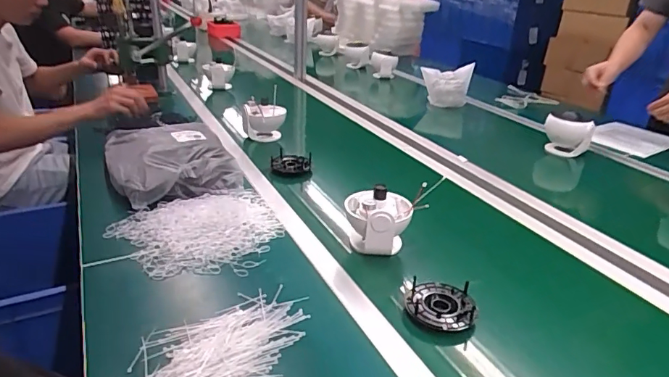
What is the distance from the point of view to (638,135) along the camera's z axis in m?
1.44

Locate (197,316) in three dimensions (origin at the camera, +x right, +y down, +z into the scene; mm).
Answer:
(-191, 178, 660)

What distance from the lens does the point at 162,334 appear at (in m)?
0.62

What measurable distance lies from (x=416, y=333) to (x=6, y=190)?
1.19 metres

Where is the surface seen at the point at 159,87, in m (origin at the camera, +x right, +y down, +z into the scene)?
(-0.543, -0.314, 1.465)

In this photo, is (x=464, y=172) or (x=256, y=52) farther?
(x=256, y=52)

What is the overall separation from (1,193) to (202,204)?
2.426 feet

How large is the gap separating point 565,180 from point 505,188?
1.162 feet

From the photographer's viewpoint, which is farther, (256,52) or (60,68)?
(256,52)

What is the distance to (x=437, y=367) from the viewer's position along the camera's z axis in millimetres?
639

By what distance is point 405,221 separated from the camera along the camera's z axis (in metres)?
0.81

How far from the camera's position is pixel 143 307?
27.30 inches

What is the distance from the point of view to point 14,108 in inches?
50.19

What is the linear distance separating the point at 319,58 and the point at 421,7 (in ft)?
1.88

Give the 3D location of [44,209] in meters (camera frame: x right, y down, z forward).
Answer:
(-0.748, 0.053, 1.214)

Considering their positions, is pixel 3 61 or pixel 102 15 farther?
pixel 102 15

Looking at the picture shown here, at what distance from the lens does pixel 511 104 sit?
67.82 inches

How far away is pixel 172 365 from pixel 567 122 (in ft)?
3.65

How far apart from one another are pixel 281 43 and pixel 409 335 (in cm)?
228.5

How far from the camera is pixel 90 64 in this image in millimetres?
1416

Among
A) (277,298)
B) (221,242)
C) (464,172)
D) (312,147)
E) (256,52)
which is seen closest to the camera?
(277,298)

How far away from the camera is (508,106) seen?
1.72m

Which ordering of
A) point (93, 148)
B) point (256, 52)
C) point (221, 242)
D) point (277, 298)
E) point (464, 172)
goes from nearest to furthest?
point (277, 298), point (221, 242), point (93, 148), point (464, 172), point (256, 52)
